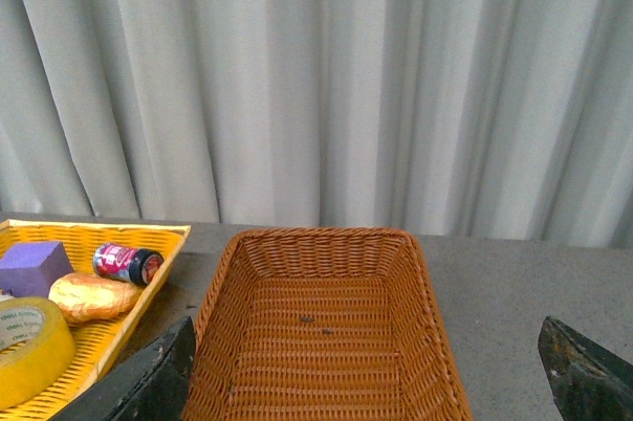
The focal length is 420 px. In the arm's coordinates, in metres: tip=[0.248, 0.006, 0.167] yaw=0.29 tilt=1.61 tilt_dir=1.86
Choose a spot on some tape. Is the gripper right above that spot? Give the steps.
Tape: at (19, 353)
Where the gripper would land: below the image
Offset right in the image ~ -0.300 m
Offset up in the image ~ 0.214 m
Image right, in the arm's axes = (cos(yaw), sin(yaw)) = (cos(0.29), sin(0.29)) = (0.958, 0.286)
Image up, in the arm's axes = (-sin(yaw), cos(yaw)) = (-0.286, 0.958)
Move = offset right * image right + offset up * image up = -0.300 * (0.958, 0.286) + 0.214 * (-0.286, 0.958) = (-0.349, 0.119) m
Target = tip + move = (0.248, 0.006) + (-0.349, 0.119) = (-0.101, 0.125) m
Distance to move = sqrt((-0.349)**2 + 0.119**2) = 0.369 m
Lined up (within 0.02 m)? 0.369 >= 0.02, so no
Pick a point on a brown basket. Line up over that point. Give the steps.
Brown basket: at (214, 323)
Where the gripper would land: below the image
Offset right in the image ~ -0.125 m
Offset up in the image ~ 0.254 m
Image right, in the arm's axes = (cos(yaw), sin(yaw)) = (cos(0.29), sin(0.29)) = (0.958, 0.286)
Image up, in the arm's axes = (-sin(yaw), cos(yaw)) = (-0.286, 0.958)
Move = offset right * image right + offset up * image up = -0.125 * (0.958, 0.286) + 0.254 * (-0.286, 0.958) = (-0.192, 0.208) m
Target = tip + move = (0.248, 0.006) + (-0.192, 0.208) = (0.056, 0.214) m
Distance to move = sqrt((-0.192)**2 + 0.208**2) = 0.283 m
Lined up before moving (within 0.02 m)? 0.283 >= 0.02, so no
